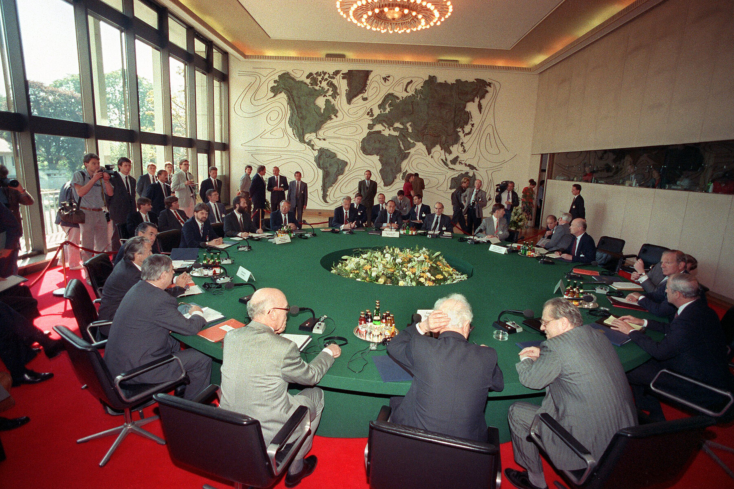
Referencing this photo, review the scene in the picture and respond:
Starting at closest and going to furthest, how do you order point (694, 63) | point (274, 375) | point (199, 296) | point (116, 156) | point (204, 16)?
point (274, 375)
point (199, 296)
point (694, 63)
point (116, 156)
point (204, 16)

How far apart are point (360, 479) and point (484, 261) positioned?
360 centimetres

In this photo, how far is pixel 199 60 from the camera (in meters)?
11.1

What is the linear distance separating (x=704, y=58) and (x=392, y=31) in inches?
218

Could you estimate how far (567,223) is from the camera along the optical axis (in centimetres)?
589

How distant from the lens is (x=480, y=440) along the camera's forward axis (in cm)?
197

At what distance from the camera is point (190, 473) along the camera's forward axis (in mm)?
2461

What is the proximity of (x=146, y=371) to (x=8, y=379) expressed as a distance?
168cm

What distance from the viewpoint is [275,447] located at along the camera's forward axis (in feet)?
5.79

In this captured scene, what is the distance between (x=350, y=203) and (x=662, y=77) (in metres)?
6.71

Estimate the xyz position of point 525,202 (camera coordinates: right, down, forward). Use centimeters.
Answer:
(521, -137, 1219)

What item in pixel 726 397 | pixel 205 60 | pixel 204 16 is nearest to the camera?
pixel 726 397

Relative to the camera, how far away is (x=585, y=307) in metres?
3.51

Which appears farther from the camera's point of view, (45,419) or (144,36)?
(144,36)

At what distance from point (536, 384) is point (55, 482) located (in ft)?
9.88

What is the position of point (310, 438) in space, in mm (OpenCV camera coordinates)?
(-338, 1151, 2199)

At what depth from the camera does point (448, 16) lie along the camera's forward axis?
292 inches

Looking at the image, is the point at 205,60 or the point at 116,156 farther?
the point at 205,60

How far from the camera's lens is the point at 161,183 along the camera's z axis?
7.52 meters

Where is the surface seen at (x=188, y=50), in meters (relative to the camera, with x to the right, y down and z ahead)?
(-5.02, -5.45, 10.41)

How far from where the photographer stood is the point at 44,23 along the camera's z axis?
6027 mm

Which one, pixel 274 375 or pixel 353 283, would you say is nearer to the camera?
pixel 274 375

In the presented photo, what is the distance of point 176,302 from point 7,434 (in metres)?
1.58
